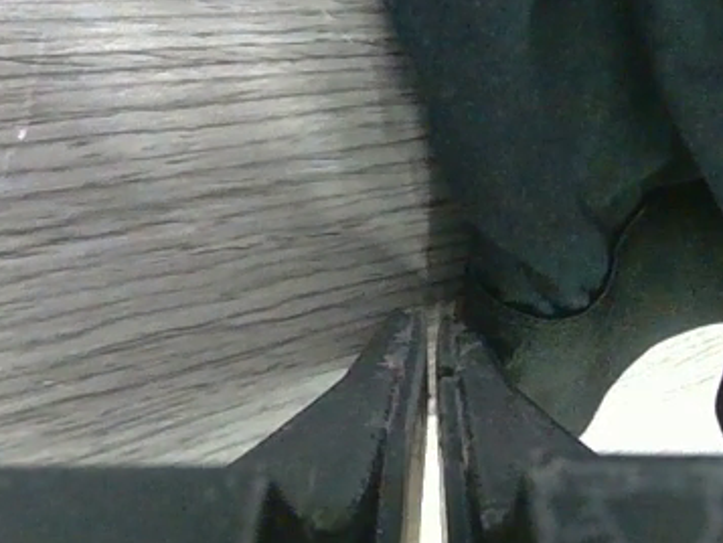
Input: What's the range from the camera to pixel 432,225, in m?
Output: 0.148 m
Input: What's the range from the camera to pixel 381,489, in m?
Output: 0.080 m
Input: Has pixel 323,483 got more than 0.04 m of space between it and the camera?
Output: yep
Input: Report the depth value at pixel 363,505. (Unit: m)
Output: 0.071 m
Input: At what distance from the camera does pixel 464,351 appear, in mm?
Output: 122 mm
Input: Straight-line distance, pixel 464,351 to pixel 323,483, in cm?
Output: 4.7 cm
